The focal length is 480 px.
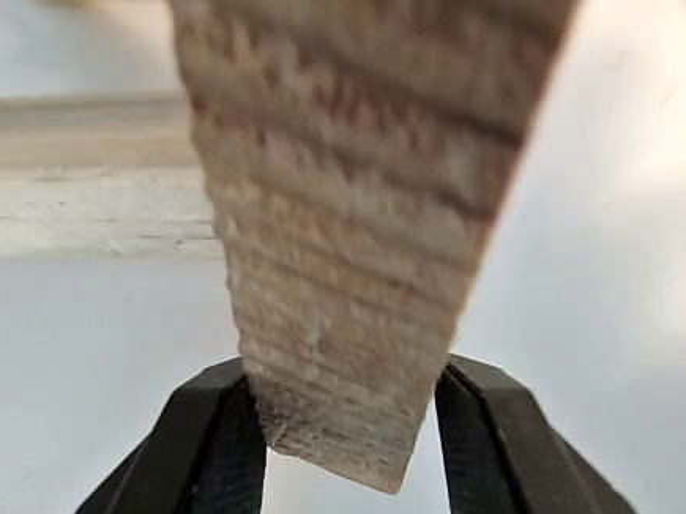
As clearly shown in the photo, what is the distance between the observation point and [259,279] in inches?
2.51

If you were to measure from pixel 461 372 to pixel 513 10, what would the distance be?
0.178 ft

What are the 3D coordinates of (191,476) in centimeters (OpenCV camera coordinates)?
(-2.0, 2.8, 5.8)

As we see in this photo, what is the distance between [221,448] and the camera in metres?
0.065

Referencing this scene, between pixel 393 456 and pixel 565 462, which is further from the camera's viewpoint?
pixel 393 456

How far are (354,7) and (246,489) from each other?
0.068 metres

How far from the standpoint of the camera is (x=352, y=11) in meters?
0.042

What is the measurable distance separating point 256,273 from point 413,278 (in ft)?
0.068

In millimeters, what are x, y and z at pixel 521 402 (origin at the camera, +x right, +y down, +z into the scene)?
(26, 21, 68)

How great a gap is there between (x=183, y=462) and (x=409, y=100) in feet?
0.167

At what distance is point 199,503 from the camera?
0.187 feet

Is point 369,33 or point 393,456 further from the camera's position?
point 393,456

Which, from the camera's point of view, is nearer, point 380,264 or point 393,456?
point 380,264

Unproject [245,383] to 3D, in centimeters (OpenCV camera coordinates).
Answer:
(-1.6, 2.1, 7.7)

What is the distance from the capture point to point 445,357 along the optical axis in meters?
0.064

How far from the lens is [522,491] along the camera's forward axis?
5.5 centimetres

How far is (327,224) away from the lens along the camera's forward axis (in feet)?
0.189

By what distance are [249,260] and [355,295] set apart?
0.047 ft

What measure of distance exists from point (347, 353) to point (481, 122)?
3.5cm

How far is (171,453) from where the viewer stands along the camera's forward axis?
6.1cm

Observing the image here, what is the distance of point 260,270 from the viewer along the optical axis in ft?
0.206
